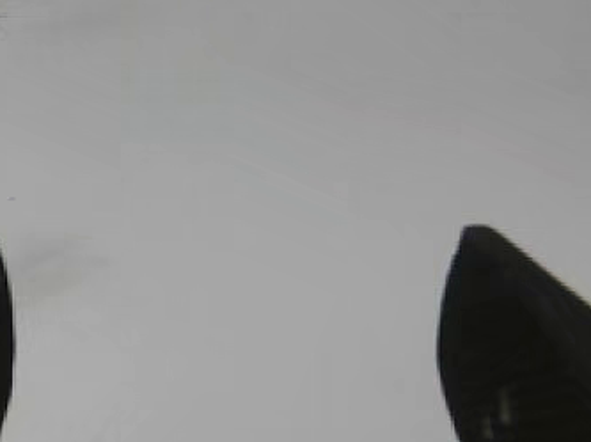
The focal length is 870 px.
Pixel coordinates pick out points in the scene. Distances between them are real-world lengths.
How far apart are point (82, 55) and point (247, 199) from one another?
0.399ft

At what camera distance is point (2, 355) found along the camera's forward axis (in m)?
0.11

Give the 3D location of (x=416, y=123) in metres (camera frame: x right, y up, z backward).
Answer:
(0.057, 0.046, -0.416)

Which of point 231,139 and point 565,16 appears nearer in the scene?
point 231,139

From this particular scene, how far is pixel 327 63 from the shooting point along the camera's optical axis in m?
0.43

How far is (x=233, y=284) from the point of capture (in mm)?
371

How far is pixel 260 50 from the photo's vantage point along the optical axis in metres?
0.44

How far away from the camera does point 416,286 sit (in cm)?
37.3

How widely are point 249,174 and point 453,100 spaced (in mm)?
107

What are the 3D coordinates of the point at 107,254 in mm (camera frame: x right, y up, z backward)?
(-82, -15, -377)

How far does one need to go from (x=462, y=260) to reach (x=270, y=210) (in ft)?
0.91

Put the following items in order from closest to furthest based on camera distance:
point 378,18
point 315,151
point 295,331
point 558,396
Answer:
point 558,396
point 295,331
point 315,151
point 378,18

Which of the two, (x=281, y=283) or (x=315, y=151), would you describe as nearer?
(x=281, y=283)

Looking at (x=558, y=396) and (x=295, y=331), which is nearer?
(x=558, y=396)

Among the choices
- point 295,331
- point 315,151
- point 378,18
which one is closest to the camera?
point 295,331

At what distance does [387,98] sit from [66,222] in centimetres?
16.3

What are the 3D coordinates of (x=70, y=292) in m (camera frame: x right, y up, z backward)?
(-0.095, -0.030, -0.368)

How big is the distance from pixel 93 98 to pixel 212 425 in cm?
17.1

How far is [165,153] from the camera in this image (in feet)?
1.33

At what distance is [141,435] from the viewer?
33.9cm

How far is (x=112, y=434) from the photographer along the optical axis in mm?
340

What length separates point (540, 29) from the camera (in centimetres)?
44.6

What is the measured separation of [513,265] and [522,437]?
2.1 cm
